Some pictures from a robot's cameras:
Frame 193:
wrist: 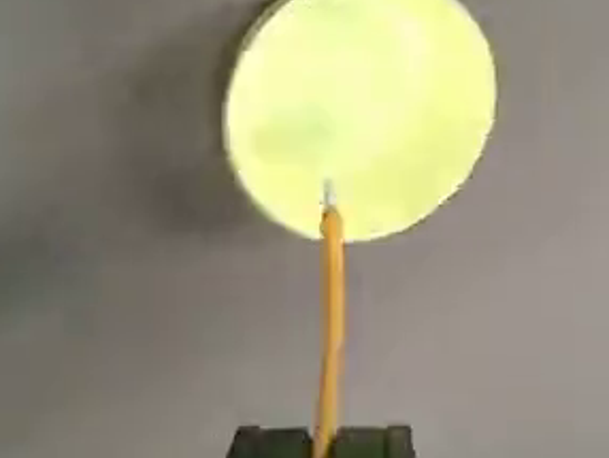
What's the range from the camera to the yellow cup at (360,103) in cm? 38.4 centimetres
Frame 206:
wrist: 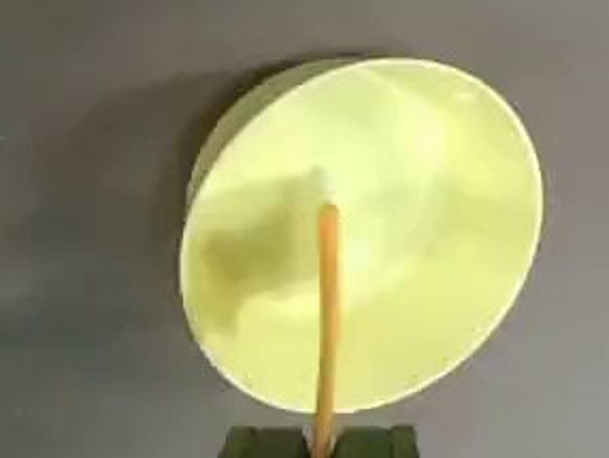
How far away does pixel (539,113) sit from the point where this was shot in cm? 30.4 centimetres
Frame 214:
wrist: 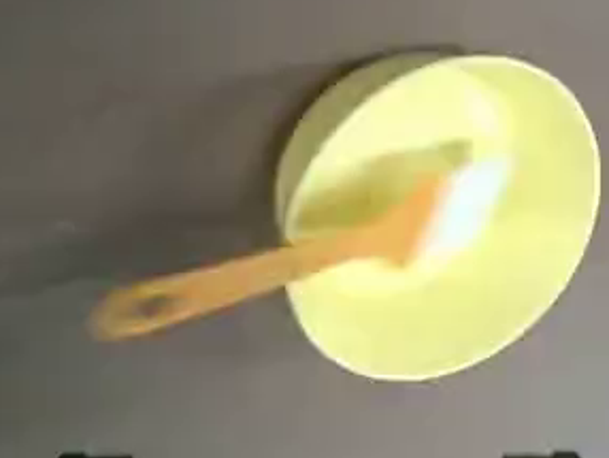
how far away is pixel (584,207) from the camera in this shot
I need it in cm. 28.9 centimetres
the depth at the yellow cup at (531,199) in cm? 30.4 centimetres
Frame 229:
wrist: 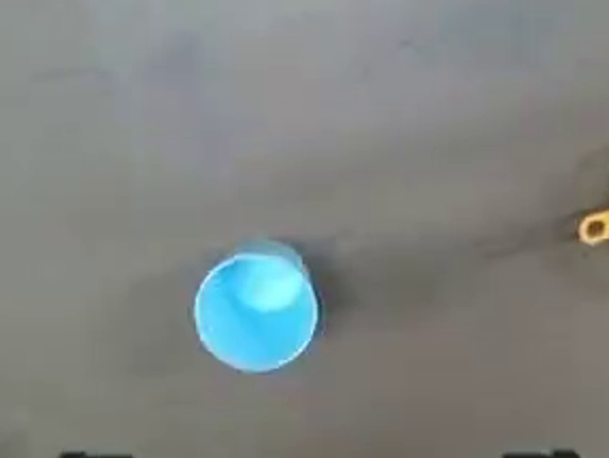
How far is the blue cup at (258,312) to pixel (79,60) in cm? 21.3 centimetres
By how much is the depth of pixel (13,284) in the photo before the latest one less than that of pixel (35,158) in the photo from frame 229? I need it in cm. 31.5 centimetres
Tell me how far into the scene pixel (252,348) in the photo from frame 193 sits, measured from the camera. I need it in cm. 43.5 centimetres
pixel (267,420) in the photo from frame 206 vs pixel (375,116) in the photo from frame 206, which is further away pixel (267,420) in the photo from frame 206
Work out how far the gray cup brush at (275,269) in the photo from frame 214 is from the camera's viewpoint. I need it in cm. 24.4 centimetres
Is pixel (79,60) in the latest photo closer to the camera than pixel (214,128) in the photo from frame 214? no
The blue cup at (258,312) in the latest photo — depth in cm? 60.0 centimetres
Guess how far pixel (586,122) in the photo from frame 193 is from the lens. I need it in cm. 43.1 centimetres
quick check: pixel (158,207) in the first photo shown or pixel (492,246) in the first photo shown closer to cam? pixel (158,207) in the first photo shown
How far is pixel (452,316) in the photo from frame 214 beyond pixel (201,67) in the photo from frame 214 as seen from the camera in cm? 4.7 centimetres
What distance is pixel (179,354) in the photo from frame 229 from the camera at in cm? 61.8 centimetres
